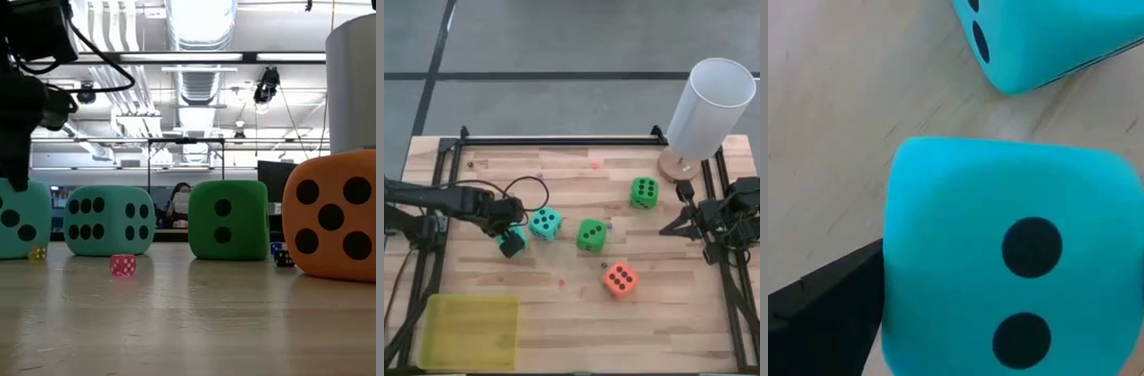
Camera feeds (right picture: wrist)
[request] Give the horizontal offset in the image from the fingertips to the teal die @ 1013,250.
[reply] 0.2 cm left
